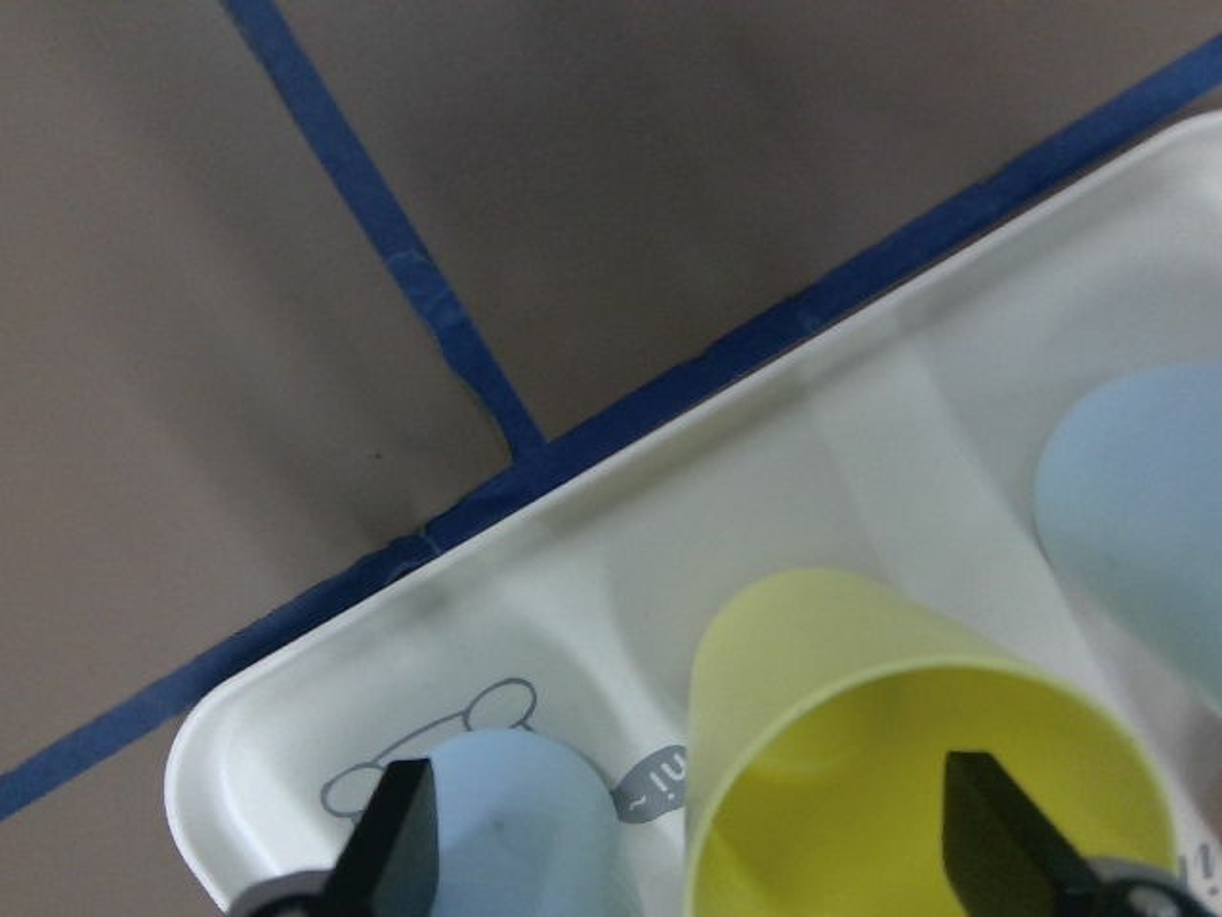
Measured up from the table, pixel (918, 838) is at four centimetres.
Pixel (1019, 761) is five centimetres above the table.
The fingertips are six centimetres off the table.
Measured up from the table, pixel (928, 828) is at four centimetres.
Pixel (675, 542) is zero centimetres above the table.
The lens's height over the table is twenty centimetres.
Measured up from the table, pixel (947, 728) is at three centimetres.
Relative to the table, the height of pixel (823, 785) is two centimetres.
